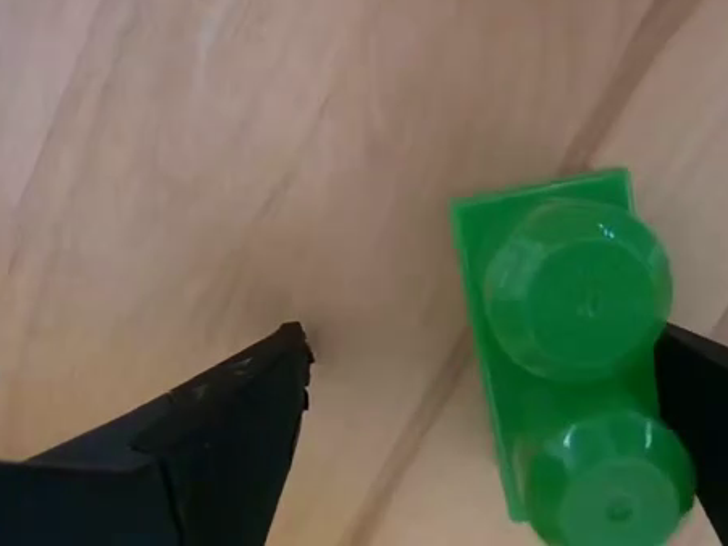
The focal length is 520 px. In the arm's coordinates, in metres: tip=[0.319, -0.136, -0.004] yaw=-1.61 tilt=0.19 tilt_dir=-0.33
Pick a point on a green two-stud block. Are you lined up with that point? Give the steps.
Green two-stud block: pixel (575, 336)
Where the gripper would land: (474, 351)
Gap right in the picture ≈ 0.009 m
Gap up in the picture ≈ 0.013 m
Picture right, in the arm's axes = (cos(yaw), sin(yaw)) = (cos(-1.61), sin(-1.61)) = (-0.039, -0.999)
Picture up, in the arm's axes = (-sin(yaw), cos(yaw)) = (0.999, -0.039)
Move = gap right × picture right + gap up × picture up = 0.009 × (-0.039, -0.999) + 0.013 × (0.999, -0.039) = (0.013, -0.009) m
Goal = tip + move = (0.319, -0.136) + (0.013, -0.009) = (0.332, -0.145) m
Distance to move = √(0.013² + (-0.009)²) = 0.016 m
Lined up (within 0.02 m)? 0.016 < 0.02, so yes
